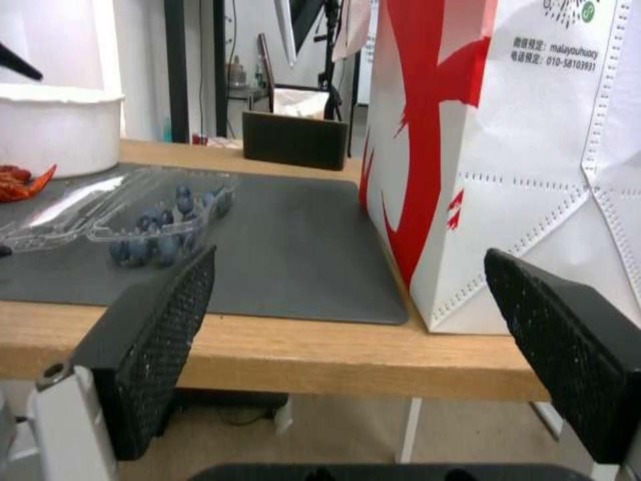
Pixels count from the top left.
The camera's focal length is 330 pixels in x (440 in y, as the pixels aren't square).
camera-to-spot at (308, 134) distance: 0.69 metres
camera-to-spot at (534, 382) distance: 0.20 metres
camera-to-spot at (198, 105) distance: 1.13 metres
camera-to-spot at (354, 427) distance: 1.21 metres
camera-to-spot at (448, 316) distance: 0.23 metres
camera-to-spot at (629, 273) distance: 0.23 metres
